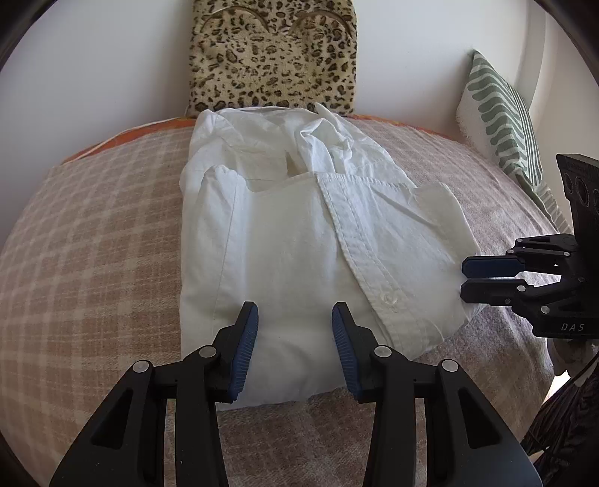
<question>Estimate the camera's range to the surface at (324, 198). Give it in inches.</question>
<answer>Around 6.2 in</answer>
<question>the depth at the surface at (315, 83) in inches?</question>
<answer>Around 14.9 in</answer>
<question>Let me know the depth of the surface at (344, 133). Give it in inches.</question>
<answer>Around 10.8 in</answer>
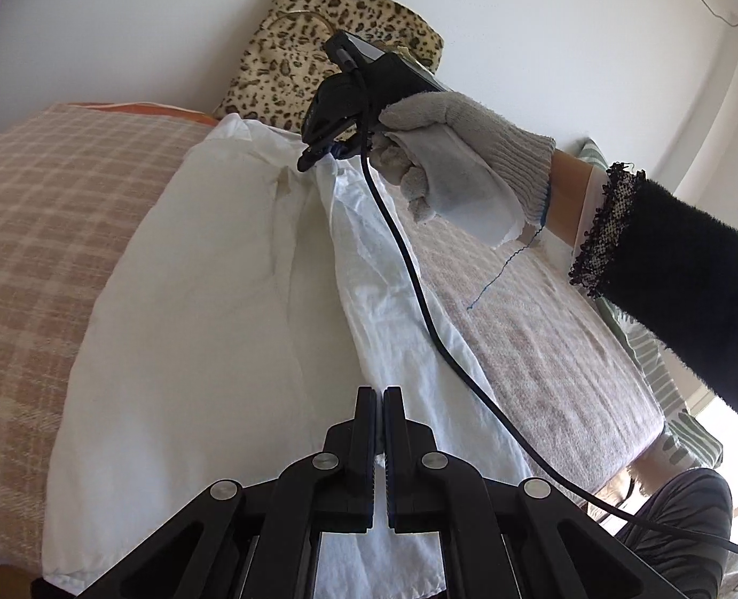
<question>Estimate the camera's range to the surface at (528, 504). Give it in inches.</question>
<answer>Around 2.1 in</answer>
<question>the depth at the surface at (425, 32) in inches?</question>
<answer>Around 18.2 in</answer>
<question>Let me know the depth of the surface at (154, 196). Give it in inches.</question>
<answer>Around 8.8 in</answer>
